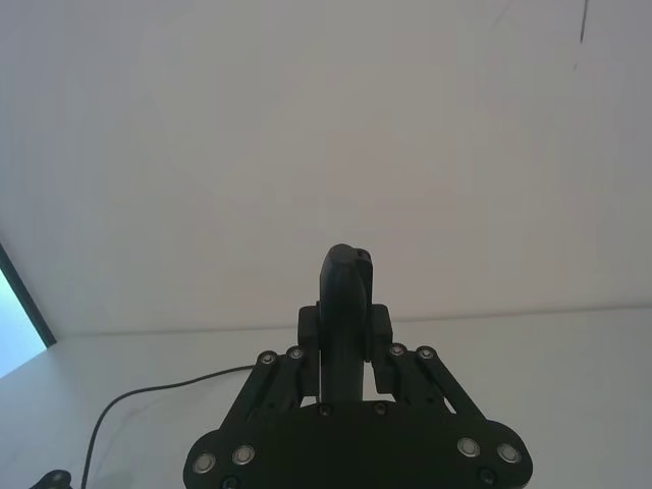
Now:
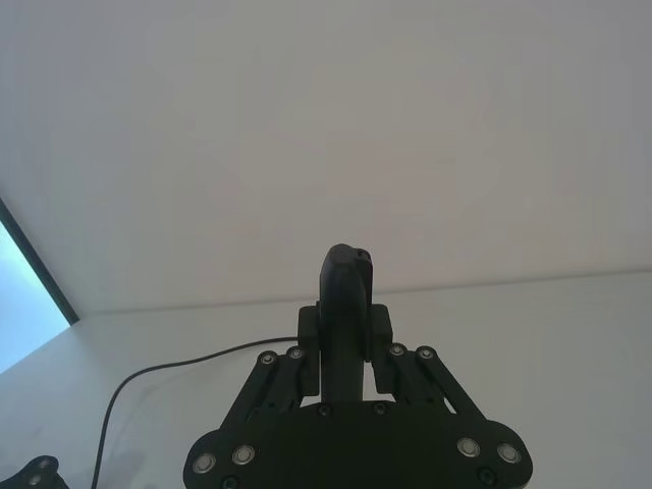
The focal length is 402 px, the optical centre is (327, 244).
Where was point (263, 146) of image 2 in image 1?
[253, 184]
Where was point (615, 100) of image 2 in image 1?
[562, 163]
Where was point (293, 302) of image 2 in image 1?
[274, 329]
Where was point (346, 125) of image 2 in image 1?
[331, 170]
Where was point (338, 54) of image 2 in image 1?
[326, 108]
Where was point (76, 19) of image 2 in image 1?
[83, 60]
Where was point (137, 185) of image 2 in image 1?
[127, 213]
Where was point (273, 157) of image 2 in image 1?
[262, 194]
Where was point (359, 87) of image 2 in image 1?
[343, 137]
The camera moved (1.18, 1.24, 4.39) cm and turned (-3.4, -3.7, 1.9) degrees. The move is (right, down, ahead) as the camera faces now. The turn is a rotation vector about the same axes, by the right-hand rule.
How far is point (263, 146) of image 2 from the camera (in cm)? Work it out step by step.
In image 1: (253, 184)
Lens distortion: small
With the camera's turn undone = (253, 184) rotated by (3.4, 3.7, -1.9) degrees = (277, 162)
Parallax in y = 162 - 146 = 16 px
Pixels from centre = 162 - 244 = -82 px
Depth = (focal length * move down - pixels from centre * move ahead) / parallax = (402 * 1.24 - (-82) * 4.39) / 16 = (498.48 - (-359.98)) / 16 = 858.46 / 16 = 53.7 cm
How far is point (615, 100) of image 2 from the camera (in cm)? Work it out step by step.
In image 1: (562, 163)
Lens distortion: small
With the camera's turn undone = (562, 163) rotated by (3.4, 3.7, -1.9) degrees = (599, 125)
Parallax in y = 125 - 100 = 25 px
Pixels from centre = 125 - 244 = -119 px
Depth = (focal length * move down - pixels from centre * move ahead) / parallax = (402 * 1.24 - (-119) * 4.39) / 25 = (498.48 - (-522.41)) / 25 = 1020.89 / 25 = 40.8 cm
